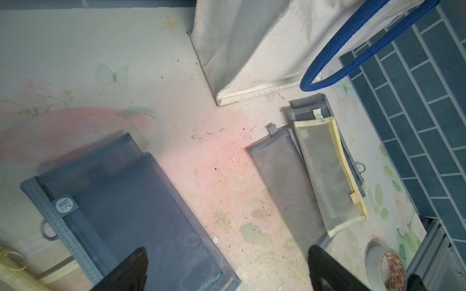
Moving straight along its axis, the tool tip reaches the level of the bag located at (239, 45) after 22 cm.
The planar move that aligns the end effector with the bag located at (239, 45) is 2 cm to the right and 12 cm up.
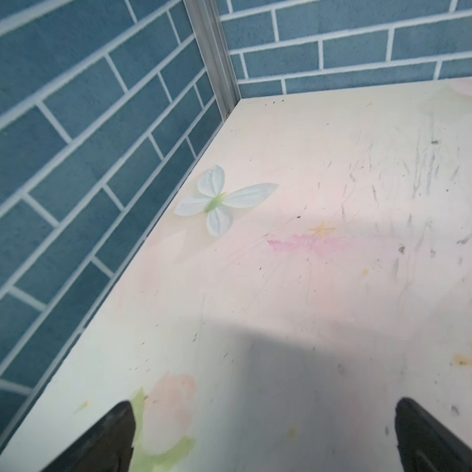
Moving straight along its axis, the tool tip reaches the level of the printed butterfly located at (218, 200) after 22 cm.
The planar move that aligns the end effector with the printed butterfly located at (218, 200) is 5 cm to the left and 0 cm up.
